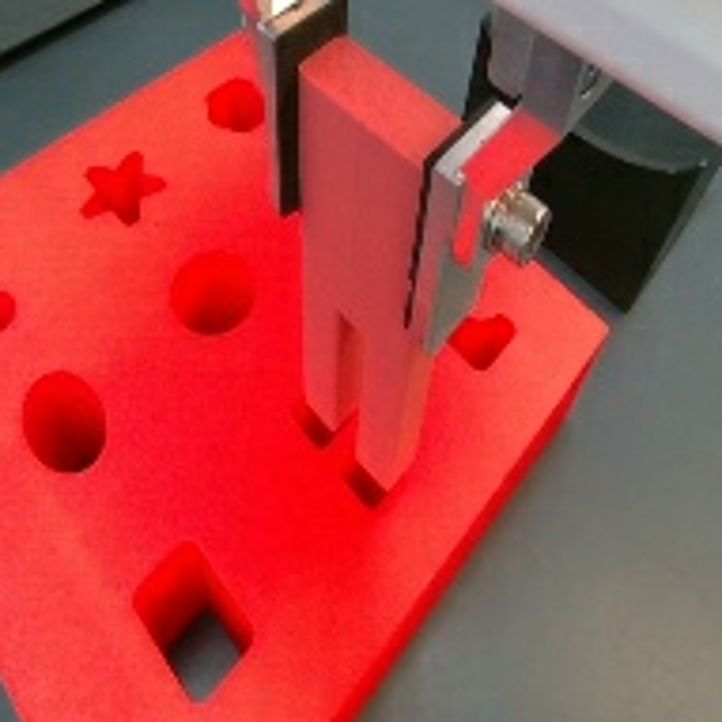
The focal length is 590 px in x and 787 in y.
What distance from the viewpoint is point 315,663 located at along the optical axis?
17.8 cm

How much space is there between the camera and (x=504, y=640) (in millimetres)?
236

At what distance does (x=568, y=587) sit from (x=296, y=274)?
14.9 centimetres

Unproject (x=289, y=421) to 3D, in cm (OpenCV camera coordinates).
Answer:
(-2.6, 1.7, 21.5)

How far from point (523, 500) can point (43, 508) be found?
19.3 cm

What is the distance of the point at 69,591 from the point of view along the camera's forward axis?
0.18 metres

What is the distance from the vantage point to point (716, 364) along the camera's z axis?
312 mm

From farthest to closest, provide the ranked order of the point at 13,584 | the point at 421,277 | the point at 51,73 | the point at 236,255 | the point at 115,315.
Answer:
1. the point at 51,73
2. the point at 236,255
3. the point at 115,315
4. the point at 13,584
5. the point at 421,277

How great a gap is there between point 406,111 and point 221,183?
0.541 feet

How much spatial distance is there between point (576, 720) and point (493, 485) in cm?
7.7

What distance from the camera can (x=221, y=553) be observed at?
19.0cm

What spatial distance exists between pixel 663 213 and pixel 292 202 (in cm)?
21.3

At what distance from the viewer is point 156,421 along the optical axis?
0.21 m

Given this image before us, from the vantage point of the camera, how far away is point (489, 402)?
0.745ft

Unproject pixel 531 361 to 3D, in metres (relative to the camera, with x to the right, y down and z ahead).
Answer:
(0.067, 0.000, 0.238)

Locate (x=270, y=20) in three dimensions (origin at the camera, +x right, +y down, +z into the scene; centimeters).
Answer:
(-1.9, -5.4, 12.3)

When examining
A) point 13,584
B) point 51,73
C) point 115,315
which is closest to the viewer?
point 13,584

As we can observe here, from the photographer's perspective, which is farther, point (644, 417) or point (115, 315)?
point (644, 417)

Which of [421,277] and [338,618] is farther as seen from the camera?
[338,618]

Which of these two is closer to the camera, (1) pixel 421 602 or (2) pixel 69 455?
(1) pixel 421 602

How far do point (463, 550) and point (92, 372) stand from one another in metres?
0.15

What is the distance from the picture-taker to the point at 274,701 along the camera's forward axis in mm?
172

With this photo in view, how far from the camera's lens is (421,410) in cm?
16.9
